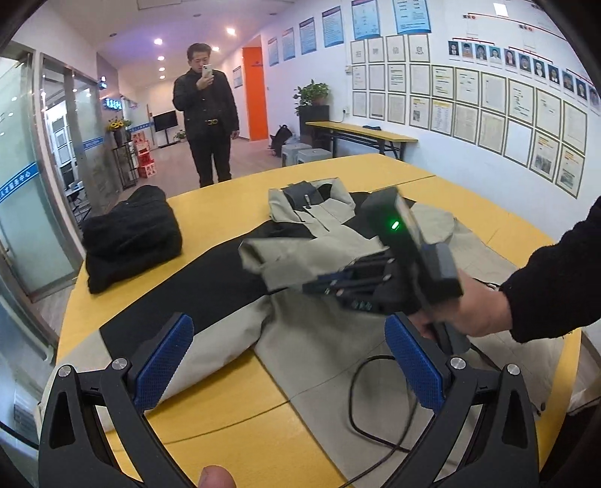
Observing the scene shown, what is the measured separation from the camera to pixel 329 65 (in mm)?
2283

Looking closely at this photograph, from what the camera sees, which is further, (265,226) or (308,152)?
(308,152)

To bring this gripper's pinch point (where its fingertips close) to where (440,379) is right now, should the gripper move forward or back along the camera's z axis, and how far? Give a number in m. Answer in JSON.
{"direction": "back", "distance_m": 0.074}

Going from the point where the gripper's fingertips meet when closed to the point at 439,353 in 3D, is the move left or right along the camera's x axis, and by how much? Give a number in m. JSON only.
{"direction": "right", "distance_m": 0.059}

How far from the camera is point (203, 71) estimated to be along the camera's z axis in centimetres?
117.0

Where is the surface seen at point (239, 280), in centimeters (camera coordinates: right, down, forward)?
(-8.6, 5.6, 39.1)

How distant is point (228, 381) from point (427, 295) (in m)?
0.248

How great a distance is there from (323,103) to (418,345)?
331.0 cm

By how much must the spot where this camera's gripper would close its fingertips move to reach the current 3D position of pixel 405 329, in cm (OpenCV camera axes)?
(5.2, 0.2, -4.1)

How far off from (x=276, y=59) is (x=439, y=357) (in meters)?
4.686

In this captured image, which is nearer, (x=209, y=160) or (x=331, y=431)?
(x=331, y=431)

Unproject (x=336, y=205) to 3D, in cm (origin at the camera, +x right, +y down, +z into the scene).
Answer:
(12.2, -10.7, 58.0)

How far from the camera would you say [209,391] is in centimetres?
24.0

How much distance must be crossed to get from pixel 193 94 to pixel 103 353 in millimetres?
1756

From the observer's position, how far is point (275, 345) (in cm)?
29.0

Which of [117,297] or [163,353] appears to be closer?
[163,353]

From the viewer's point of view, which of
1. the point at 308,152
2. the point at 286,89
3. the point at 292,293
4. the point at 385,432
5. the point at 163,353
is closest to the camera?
the point at 163,353

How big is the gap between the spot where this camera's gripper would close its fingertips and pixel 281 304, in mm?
225

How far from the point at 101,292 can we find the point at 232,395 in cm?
37.9

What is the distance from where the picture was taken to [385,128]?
2067 millimetres

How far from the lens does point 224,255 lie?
445 millimetres

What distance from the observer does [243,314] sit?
1.058 ft

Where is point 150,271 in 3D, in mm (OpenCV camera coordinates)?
(-297, 52, 432)

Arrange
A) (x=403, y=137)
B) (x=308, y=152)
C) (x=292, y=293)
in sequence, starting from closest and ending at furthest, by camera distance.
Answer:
(x=292, y=293), (x=403, y=137), (x=308, y=152)

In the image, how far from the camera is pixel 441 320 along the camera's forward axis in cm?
15.8

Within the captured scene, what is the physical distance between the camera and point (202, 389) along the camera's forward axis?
0.241 m

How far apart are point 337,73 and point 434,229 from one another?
280.5 cm
